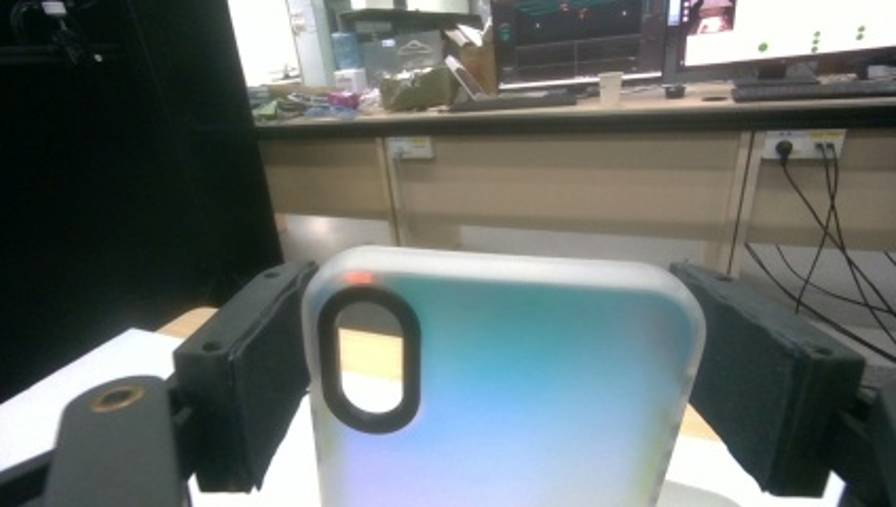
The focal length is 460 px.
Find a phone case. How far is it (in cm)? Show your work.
Pixel: (552, 345)
Opposite edges: (311, 377), (692, 377)
Span in the image = 692 - 311 = 381 px
True span ≈ 6.3 cm
Distance from the camera = focal length × true span / span in the image = 460 × 6.3 / 381 = 7.6 cm
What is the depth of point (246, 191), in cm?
141.7
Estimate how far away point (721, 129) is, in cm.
130.1
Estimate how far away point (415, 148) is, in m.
1.681
